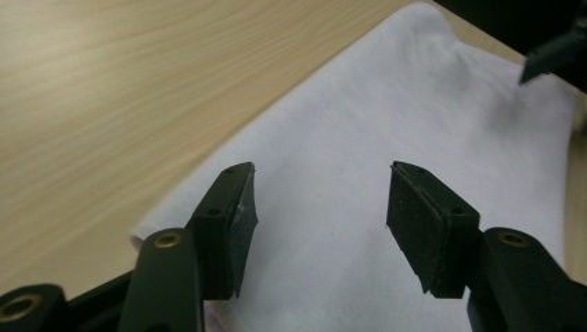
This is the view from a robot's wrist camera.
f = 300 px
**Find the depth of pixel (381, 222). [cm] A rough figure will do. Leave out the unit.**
18

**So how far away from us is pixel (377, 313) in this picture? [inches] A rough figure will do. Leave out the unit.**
6

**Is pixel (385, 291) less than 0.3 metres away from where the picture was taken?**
yep

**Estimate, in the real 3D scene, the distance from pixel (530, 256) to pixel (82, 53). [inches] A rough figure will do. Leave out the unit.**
10

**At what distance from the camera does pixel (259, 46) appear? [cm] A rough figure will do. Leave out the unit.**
25

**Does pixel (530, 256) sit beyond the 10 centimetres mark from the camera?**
nope

